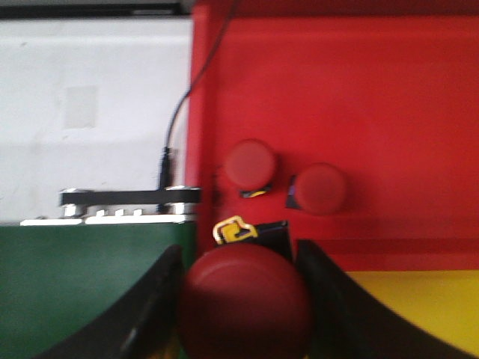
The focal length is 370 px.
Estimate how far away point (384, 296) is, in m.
0.321
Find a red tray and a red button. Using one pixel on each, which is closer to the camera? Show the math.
Red tray: at (418, 89), depth ≈ 34.5 cm
Red button: at (245, 310), depth ≈ 9.1 cm
Comparison: 9.1 < 34.5
Closer to the camera: red button
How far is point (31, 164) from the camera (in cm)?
34.8
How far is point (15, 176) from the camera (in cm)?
34.7
